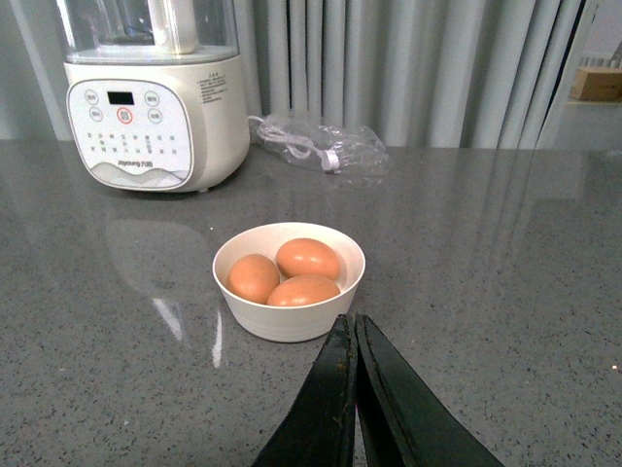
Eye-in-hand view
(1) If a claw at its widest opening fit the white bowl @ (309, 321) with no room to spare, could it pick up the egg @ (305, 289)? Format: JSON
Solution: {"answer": "yes"}
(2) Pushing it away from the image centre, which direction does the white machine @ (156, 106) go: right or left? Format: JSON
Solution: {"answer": "left"}
